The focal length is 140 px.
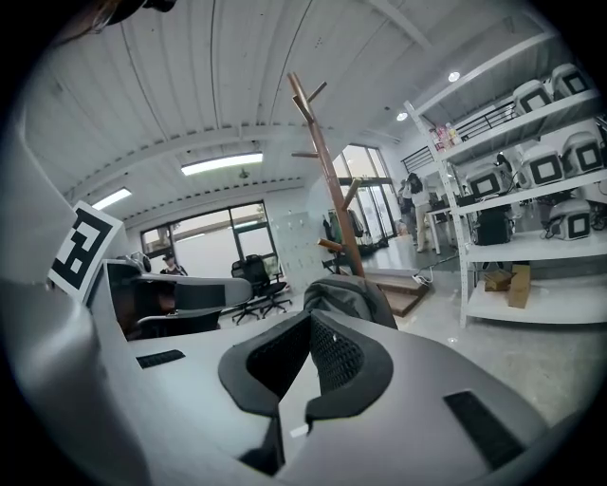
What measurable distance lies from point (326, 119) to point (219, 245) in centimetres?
356.3

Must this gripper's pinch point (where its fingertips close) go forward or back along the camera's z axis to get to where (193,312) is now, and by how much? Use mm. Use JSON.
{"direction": "back", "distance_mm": 21}

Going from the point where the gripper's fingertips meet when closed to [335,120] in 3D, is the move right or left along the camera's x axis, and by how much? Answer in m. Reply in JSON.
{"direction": "right", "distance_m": 0.434}

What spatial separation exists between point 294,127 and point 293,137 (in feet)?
0.554

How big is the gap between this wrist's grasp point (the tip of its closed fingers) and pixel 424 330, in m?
1.609

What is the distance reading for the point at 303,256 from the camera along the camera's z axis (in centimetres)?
335.7

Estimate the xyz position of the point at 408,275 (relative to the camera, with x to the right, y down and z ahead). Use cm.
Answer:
(144.0, 49.1, 181.5)

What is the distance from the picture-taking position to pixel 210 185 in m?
2.715

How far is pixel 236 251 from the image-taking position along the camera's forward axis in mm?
3416

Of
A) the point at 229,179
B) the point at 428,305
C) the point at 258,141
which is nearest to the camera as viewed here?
the point at 428,305

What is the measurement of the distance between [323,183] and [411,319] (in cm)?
409.2

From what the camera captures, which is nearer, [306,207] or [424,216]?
[424,216]

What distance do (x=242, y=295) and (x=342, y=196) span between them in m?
0.333

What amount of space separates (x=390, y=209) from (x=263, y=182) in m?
5.132

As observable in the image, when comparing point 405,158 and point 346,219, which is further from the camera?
point 405,158

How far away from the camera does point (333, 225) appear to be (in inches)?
149.51

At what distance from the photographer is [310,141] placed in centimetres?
234.3

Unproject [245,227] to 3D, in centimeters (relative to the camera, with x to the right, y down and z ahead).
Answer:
(-166.8, -38.2, 353.5)

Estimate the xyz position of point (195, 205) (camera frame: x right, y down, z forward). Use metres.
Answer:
(-2.732, -0.880, 2.871)

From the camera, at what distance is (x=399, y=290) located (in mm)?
1665

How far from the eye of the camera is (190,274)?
293.7 centimetres

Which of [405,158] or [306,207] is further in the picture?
[405,158]

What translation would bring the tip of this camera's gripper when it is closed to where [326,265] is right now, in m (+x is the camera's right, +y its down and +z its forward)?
(0.496, 0.598, 3.833)

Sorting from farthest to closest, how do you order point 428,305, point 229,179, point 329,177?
point 229,179
point 428,305
point 329,177

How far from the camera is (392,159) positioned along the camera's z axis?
5.933 metres

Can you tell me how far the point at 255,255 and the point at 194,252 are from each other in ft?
5.949

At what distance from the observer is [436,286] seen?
4.712 feet
